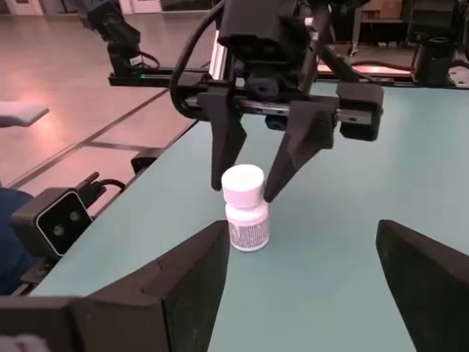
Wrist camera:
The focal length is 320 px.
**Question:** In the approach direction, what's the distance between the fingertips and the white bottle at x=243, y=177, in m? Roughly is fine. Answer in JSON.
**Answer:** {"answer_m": 0.13}

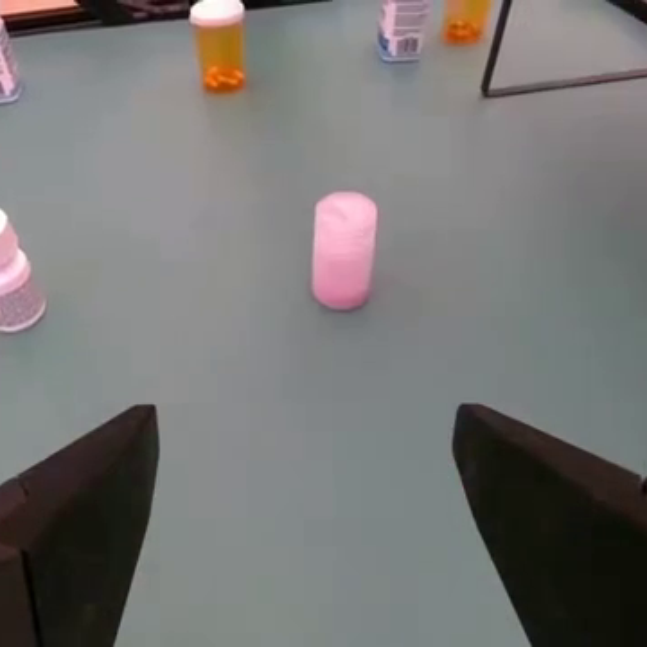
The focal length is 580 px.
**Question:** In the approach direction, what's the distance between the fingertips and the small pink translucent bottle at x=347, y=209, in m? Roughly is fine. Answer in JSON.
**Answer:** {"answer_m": 0.20}

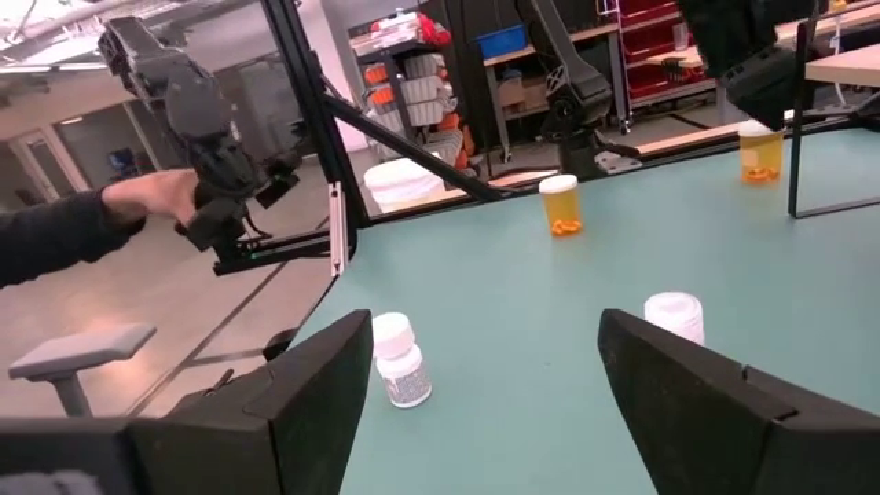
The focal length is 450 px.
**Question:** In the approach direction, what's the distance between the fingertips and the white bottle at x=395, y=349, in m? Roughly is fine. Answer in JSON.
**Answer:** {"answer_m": 0.18}

